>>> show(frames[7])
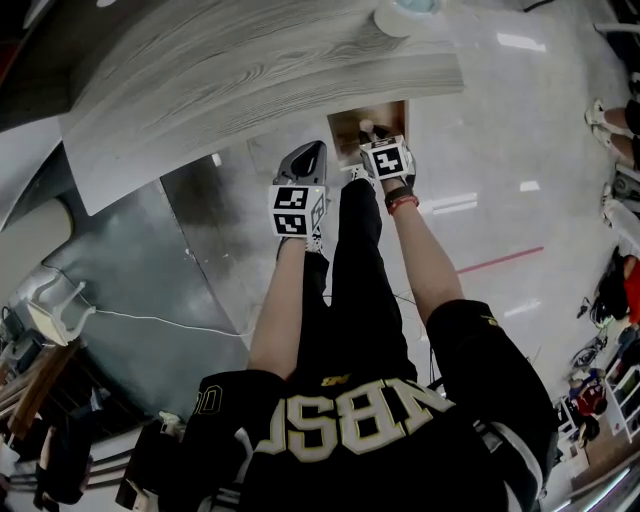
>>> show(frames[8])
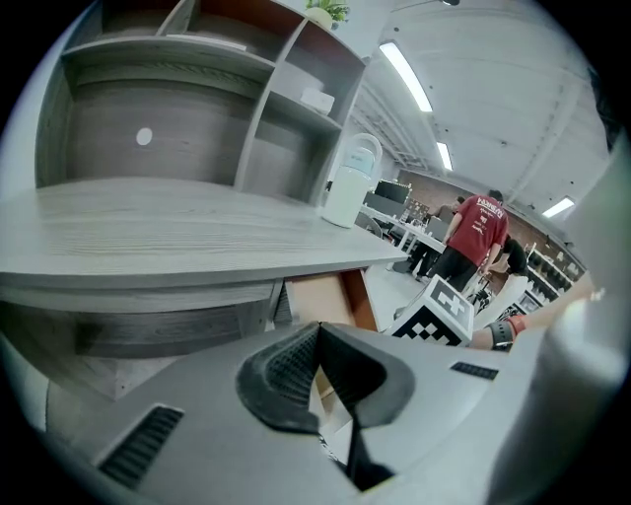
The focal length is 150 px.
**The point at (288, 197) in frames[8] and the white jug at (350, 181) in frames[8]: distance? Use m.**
0.260

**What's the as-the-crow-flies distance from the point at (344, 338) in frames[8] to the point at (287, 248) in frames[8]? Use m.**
0.101

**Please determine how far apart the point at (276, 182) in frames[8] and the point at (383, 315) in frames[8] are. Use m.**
1.330

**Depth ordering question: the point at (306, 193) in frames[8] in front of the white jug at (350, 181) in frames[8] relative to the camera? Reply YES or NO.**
NO

